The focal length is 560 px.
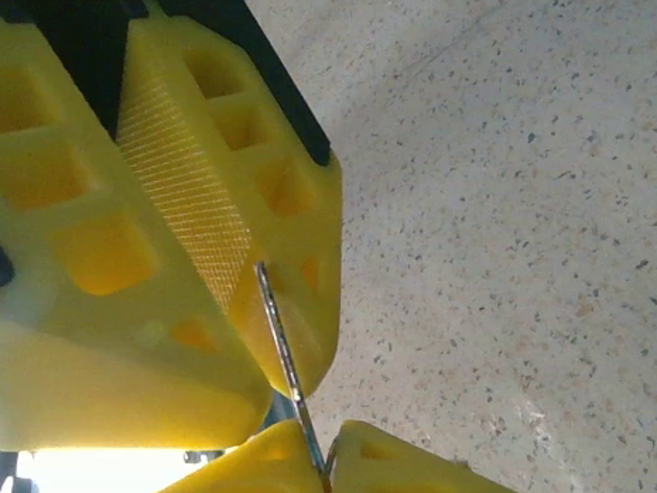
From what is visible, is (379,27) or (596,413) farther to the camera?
(379,27)

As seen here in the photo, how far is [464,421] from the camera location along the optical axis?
8.86 inches

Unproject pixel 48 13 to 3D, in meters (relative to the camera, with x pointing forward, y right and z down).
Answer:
(0.095, -0.048, -0.040)

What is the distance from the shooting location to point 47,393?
0.211 ft

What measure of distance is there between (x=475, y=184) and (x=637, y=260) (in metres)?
0.081

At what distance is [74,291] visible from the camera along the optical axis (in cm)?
6.1

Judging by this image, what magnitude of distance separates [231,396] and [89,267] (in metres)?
0.024

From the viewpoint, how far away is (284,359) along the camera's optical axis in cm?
8.0

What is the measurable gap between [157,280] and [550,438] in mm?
174

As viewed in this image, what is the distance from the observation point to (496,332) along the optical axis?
0.223 meters

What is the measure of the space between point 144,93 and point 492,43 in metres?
0.217

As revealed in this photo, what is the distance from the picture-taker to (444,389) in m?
0.237

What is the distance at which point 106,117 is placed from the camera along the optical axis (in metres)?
0.100

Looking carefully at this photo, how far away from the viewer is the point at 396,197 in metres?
0.291

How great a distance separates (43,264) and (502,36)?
9.81 inches

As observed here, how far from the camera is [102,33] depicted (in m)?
0.092

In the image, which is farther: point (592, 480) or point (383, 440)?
point (592, 480)

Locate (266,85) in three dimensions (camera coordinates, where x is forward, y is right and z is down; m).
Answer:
(0.096, -0.011, -0.028)

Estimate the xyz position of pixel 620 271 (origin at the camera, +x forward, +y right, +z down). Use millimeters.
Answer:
(190, 100, 9)

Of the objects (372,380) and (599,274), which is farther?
(372,380)

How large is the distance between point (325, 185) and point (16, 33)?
0.049 metres

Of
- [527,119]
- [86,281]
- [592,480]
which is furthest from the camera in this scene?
[527,119]

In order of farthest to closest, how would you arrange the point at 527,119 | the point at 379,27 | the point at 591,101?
the point at 379,27 > the point at 527,119 > the point at 591,101
